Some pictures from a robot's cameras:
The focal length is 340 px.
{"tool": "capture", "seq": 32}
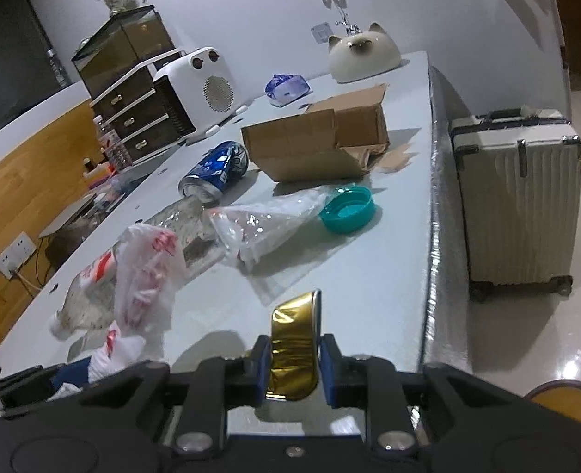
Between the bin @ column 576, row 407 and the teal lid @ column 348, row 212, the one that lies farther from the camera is the bin.
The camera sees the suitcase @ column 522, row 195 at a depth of 721 millimetres.
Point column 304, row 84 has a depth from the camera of 783 millimetres.
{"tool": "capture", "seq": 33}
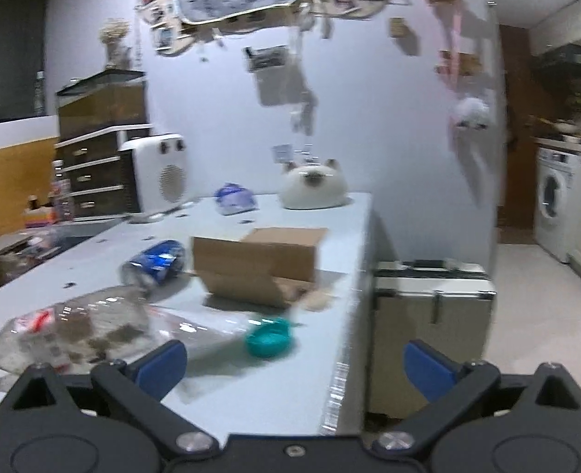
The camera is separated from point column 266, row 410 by 244 millimetres.
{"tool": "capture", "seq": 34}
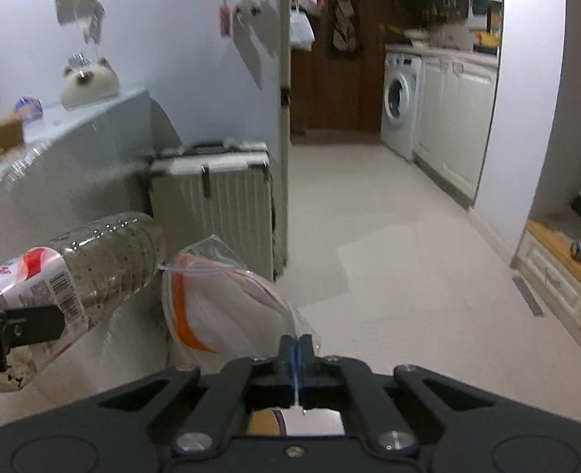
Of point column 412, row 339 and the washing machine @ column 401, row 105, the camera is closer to point column 412, row 339.
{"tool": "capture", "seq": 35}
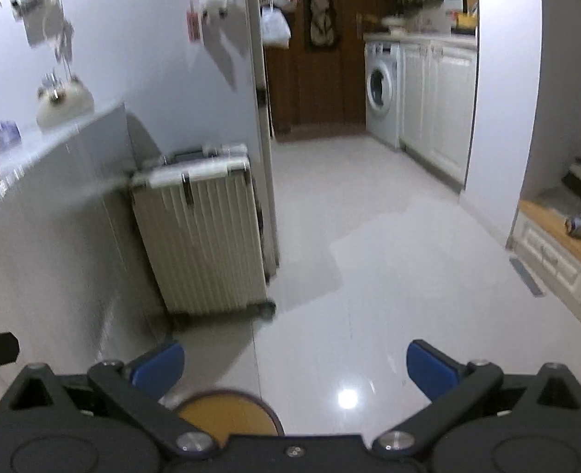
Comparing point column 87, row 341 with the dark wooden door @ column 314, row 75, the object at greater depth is the dark wooden door @ column 314, row 75.
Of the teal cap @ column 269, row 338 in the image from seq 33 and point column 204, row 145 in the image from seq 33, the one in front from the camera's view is the teal cap @ column 269, row 338 in the image from seq 33.
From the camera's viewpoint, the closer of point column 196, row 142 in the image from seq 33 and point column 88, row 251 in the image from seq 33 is point column 88, row 251 in the image from seq 33.
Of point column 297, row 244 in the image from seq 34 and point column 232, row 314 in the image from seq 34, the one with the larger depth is point column 297, row 244 in the image from seq 34.
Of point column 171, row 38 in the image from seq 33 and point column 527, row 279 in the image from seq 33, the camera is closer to point column 171, row 38 in the image from seq 33.
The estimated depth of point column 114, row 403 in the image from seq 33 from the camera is 67 millimetres.
